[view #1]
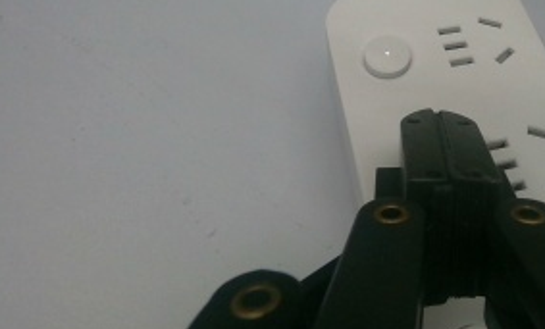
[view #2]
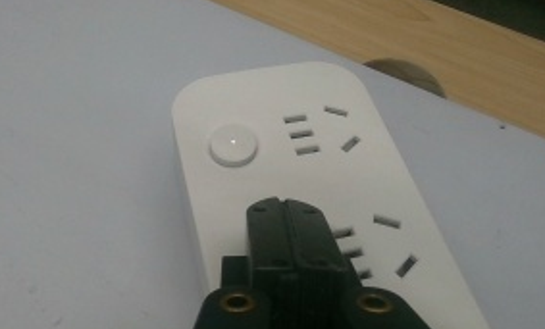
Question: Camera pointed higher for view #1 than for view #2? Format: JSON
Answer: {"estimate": "no"}

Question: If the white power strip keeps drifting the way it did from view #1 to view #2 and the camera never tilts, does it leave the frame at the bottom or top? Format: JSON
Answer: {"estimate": "bottom"}

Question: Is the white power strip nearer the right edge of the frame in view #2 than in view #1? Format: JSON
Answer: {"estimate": "no"}

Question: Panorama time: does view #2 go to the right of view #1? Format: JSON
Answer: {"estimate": "yes"}

